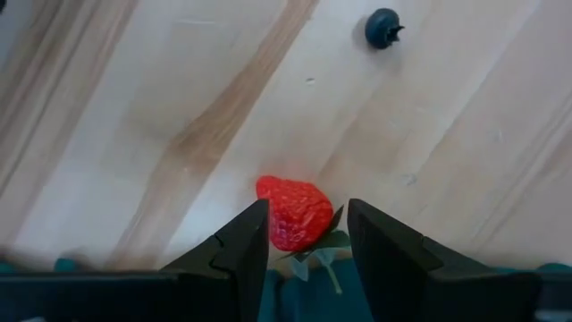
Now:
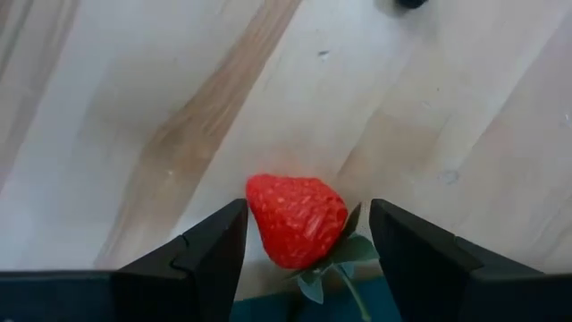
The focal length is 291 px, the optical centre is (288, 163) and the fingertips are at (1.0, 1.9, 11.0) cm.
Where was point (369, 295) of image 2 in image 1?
[341, 273]
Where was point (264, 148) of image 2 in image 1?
[262, 152]
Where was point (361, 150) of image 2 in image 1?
[339, 156]
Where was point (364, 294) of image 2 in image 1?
[337, 272]
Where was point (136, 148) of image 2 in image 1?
[158, 150]
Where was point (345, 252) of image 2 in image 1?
[328, 241]
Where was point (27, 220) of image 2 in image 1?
[65, 205]
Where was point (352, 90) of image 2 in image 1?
[332, 109]
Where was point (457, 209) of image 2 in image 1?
[414, 205]
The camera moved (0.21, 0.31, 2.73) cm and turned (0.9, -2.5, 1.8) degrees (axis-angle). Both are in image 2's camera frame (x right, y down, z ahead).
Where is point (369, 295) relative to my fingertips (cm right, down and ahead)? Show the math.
Same point in image 1: (341, 273)
Lens distortion: small
Without the rotation = (341, 273) rotated by (-0.9, 2.5, -1.8) degrees = (358, 277)
Parallax in y = 277 − 295 = -18 px
Pixels from centre = 277 − 163 = 114 px
Depth = (focal length × move down − pixels from centre × move ahead) / parallax = (291 × 0.31 − 114 × 2.73) / (-18) = (90.21 − 311.22) / (-18) = -221.01 / (-18) = 12.3 cm
Right of the camera = (x − centre x) × depth / focal length = (369 − 288) × 12.3 / 291 = 3.4 cm
Down from the camera = (y − centre y) × depth / focal length = (295 − 163) × 12.3 / 291 = 5.6 cm
Offset = (right, down, depth) − fingertips = (3.4, 5.6, 12.3) − (1.0, 1.9, 11.0) = (2.4, 3.7, 1.3) cm
Would closing now pinch that exact spot? no
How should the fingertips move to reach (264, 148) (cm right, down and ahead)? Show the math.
Same point in image 1: (262, 152)
Lens distortion: small, but the shift is too small to rely on once the turn is undone
Depth ≈ 10.6 cm
Right of the camera = (x − centre x) × depth / focal length = (264 − 288) × 10.6 / 291 = -0.9 cm
Down from the camera = (y − centre y) × depth / focal length = (148 − 163) × 10.6 / 291 = -0.5 cm
Offset = (right, down, depth) − fingertips = (-0.9, -0.5, 10.6) − (1.0, 1.9, 11.0) = (-1.9, -2.4, -0.4) cm
Would closing now pinch that exact spot? no
